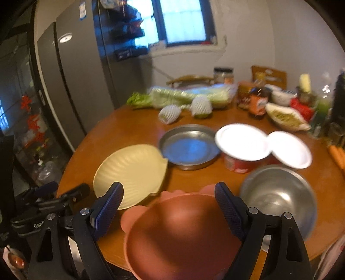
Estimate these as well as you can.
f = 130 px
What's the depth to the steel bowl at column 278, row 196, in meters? 0.160 meters
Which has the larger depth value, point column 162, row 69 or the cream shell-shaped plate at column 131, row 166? Point column 162, row 69
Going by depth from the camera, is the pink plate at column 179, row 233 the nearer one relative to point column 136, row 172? Yes
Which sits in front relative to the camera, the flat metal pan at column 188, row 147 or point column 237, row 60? The flat metal pan at column 188, row 147
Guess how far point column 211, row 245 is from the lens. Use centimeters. 13.4 centimeters
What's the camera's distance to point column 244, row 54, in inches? 38.4 inches
